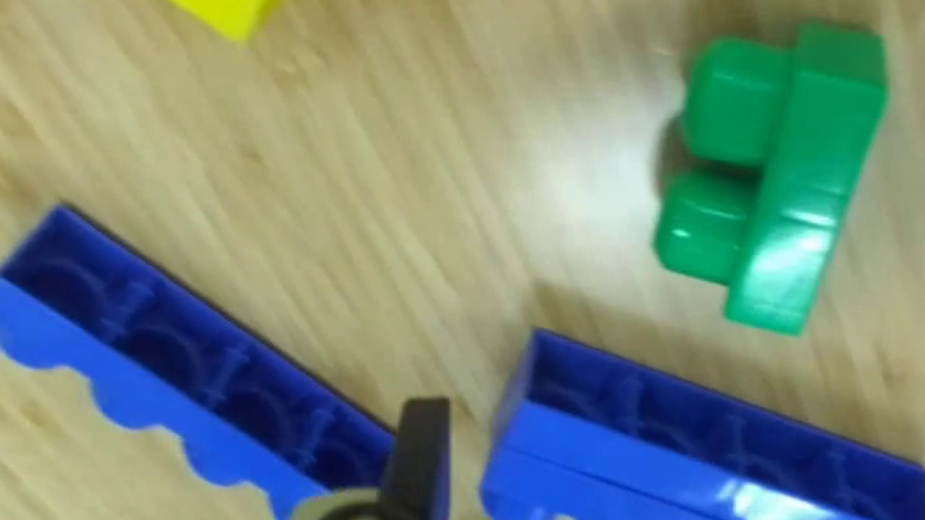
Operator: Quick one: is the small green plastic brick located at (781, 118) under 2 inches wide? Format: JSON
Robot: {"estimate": true}
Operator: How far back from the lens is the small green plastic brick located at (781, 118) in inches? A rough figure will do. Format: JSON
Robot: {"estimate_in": 8}
